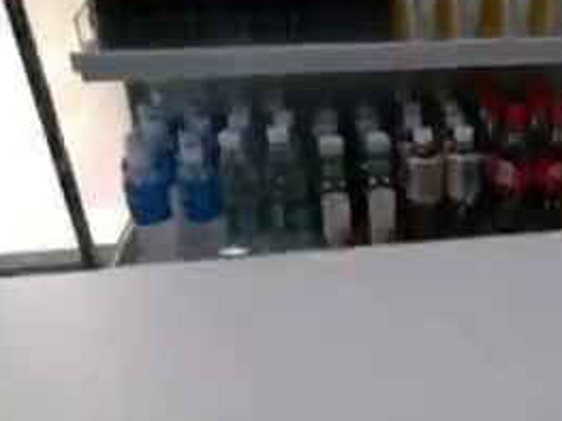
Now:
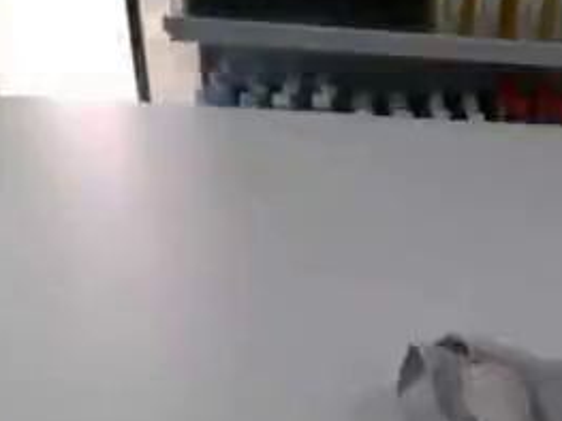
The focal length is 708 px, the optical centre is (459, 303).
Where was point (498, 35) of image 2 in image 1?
[481, 33]
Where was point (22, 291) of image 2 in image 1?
out of view
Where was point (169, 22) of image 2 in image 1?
[79, 60]
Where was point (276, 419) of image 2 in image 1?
out of view
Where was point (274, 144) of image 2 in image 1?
[259, 352]
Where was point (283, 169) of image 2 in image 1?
out of view
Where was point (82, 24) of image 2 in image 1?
out of view
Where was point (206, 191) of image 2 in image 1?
out of view
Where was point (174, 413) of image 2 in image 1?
out of view
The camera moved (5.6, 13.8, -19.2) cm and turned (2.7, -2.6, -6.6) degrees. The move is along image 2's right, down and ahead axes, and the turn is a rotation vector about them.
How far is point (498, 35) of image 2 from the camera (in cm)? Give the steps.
In image 1: (481, 33)
Lens distortion: small
Without the rotation = (481, 33) rotated by (-2.7, 2.6, 6.6) degrees = (541, 76)
Shift in x = 541 - 498 = 43 px
Pixels from centre = 541 - 459 = 82 px
Depth = (focal length * move right - pixels from centre * move ahead) / shift = (708 * 5.6 - 82 * (-19.2)) / 43 = (3964.8 - (-1574.4)) / 43 = 5539.2 / 43 = 128.8 cm
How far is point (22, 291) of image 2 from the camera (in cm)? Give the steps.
In image 1: out of view, so can't triangulate
Depth ~ 30.6 cm
